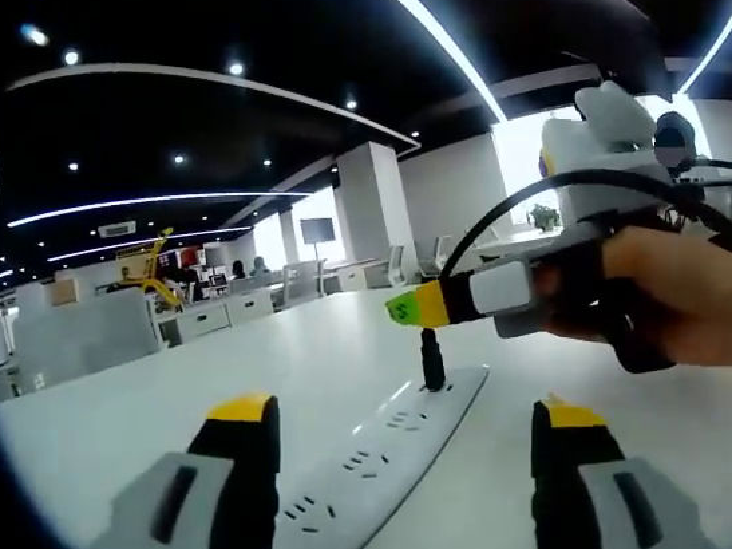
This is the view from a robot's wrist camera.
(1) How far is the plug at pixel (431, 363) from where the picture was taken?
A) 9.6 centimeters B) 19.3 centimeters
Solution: B
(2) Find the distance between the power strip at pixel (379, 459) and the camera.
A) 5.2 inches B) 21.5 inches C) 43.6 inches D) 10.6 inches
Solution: A
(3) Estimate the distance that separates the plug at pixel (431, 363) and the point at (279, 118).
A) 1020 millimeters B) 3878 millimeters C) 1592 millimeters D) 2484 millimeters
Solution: B
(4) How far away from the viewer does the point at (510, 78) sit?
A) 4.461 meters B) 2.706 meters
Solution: B
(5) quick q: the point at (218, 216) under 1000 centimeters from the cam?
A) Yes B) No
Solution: A
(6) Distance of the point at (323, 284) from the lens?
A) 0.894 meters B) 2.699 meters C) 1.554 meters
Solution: B
